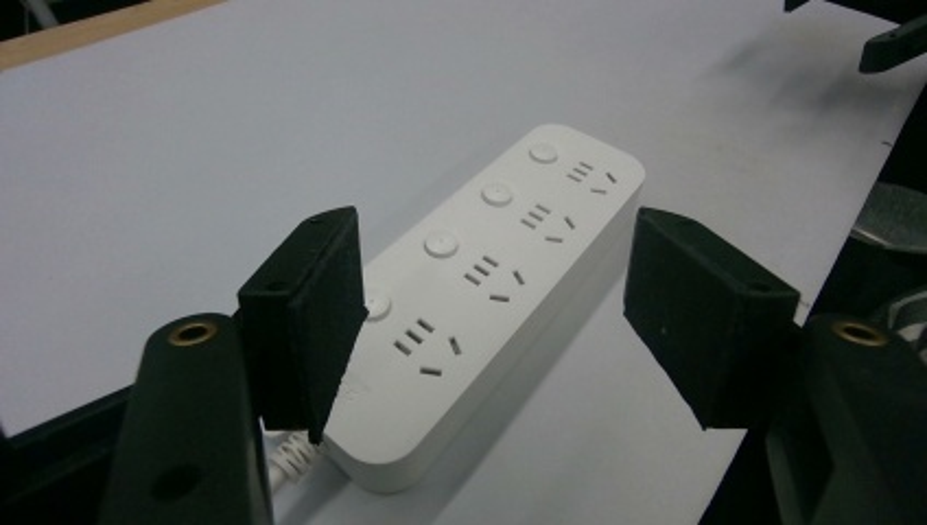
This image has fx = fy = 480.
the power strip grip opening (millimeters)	73
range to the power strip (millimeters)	197
